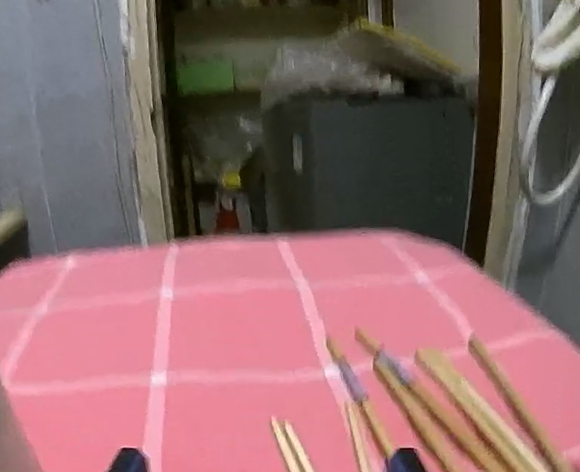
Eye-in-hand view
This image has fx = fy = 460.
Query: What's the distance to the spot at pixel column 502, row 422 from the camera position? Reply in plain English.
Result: It's about 22 cm away.
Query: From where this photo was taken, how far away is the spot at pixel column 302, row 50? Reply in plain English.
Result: 125 cm or so.
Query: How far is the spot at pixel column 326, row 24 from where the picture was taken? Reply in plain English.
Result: It's roughly 195 cm from the lens.
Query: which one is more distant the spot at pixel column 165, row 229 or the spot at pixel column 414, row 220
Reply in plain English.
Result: The spot at pixel column 414, row 220.
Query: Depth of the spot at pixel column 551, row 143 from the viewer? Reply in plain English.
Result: 84 cm or so.
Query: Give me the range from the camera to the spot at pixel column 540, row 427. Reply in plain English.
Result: Roughly 22 cm.
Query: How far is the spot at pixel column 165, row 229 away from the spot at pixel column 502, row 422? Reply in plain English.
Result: It's about 68 cm.
